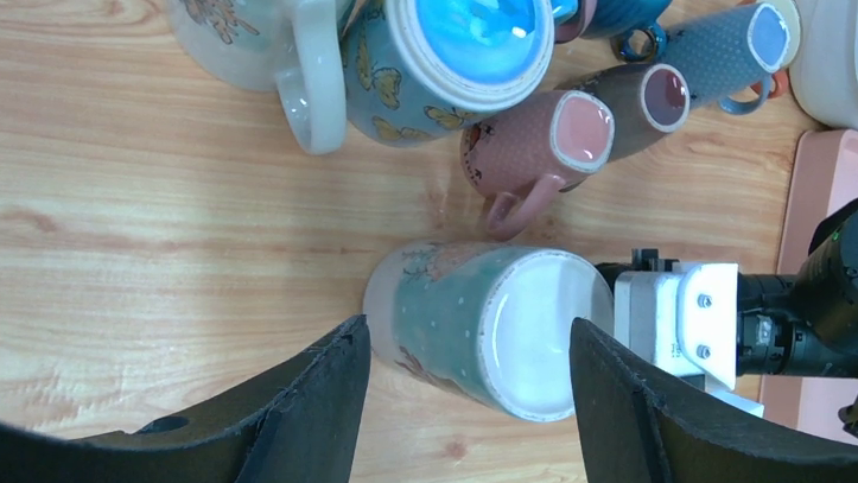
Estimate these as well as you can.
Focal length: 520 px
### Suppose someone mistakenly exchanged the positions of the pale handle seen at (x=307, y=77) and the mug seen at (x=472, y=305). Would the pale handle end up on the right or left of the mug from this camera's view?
right

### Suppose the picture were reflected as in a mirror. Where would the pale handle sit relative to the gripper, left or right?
right

